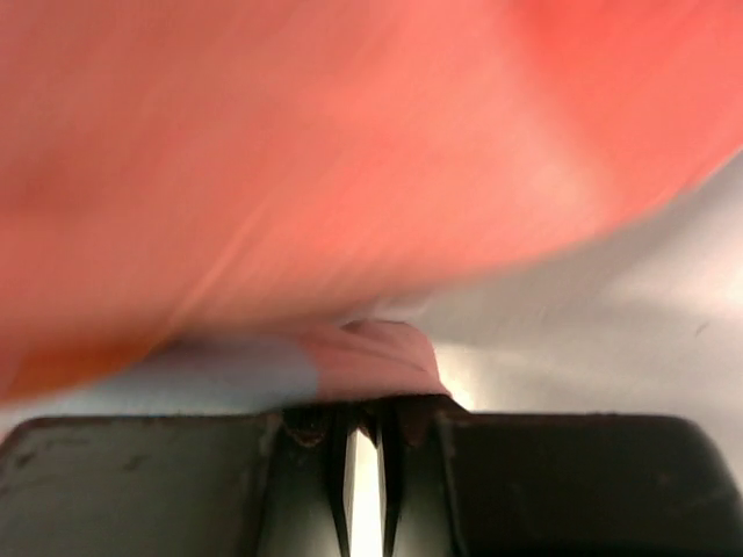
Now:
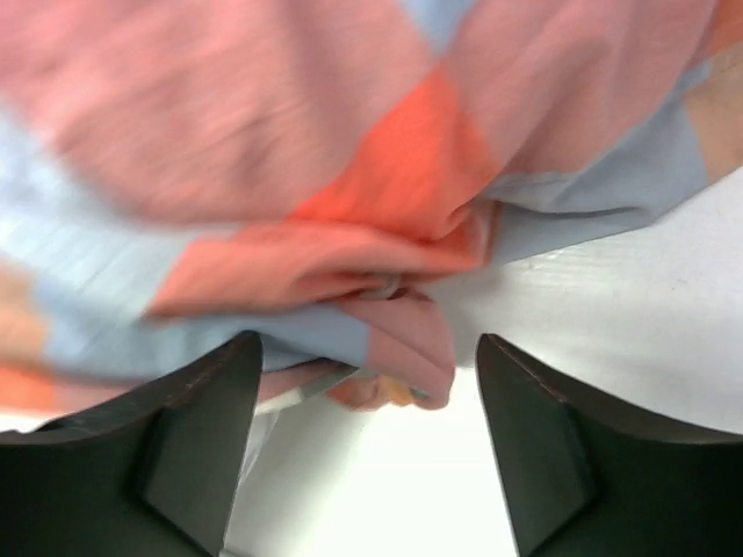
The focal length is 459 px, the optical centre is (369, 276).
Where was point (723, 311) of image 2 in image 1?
out of view
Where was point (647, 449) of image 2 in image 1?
on the gripper
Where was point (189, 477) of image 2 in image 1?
on the gripper
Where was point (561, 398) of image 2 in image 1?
on the gripper
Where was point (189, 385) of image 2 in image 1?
on the gripper
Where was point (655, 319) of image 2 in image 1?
out of view
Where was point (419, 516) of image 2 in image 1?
out of view
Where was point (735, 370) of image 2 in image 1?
out of view
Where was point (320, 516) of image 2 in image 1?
out of view
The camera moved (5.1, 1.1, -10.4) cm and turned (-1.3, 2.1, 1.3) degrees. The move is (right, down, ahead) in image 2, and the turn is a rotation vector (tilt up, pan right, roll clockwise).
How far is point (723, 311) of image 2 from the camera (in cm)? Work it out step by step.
Match in image 1: out of view, so can't triangulate
Depth by eye: about 22.4 cm
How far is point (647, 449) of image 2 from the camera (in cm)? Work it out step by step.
Match in image 1: it moves with the camera, so can't triangulate
Depth by eye: about 5.5 cm
